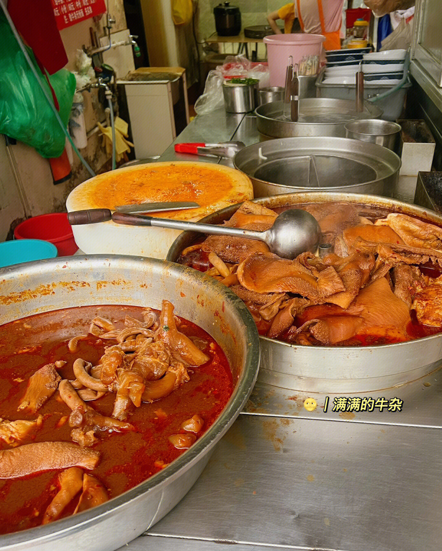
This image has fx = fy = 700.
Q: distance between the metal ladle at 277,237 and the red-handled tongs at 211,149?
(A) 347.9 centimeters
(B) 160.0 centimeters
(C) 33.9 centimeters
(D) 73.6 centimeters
(D)
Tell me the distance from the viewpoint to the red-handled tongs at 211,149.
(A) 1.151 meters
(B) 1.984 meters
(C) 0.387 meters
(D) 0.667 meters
(B)
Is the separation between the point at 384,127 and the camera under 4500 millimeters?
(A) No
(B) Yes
(B)
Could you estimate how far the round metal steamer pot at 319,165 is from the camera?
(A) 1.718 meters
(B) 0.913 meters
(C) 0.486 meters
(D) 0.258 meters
(A)
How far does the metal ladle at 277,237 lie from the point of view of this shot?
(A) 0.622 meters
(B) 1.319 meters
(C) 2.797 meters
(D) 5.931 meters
(B)
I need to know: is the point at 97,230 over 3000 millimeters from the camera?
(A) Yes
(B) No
(B)
